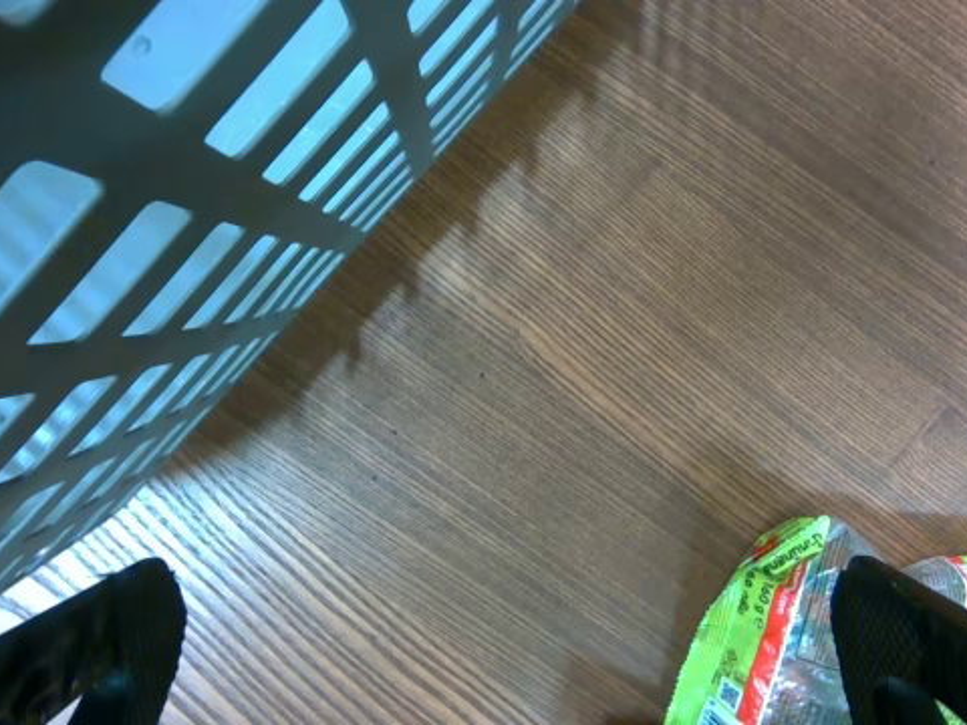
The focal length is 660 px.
Query: What side-to-side motion aligns the claw with the pale green packet?
Result: Right 0.098 m
Query: After a 0.2 m push forward along its pointing axis, is the end effector still shy of the pale green packet?
Result: No
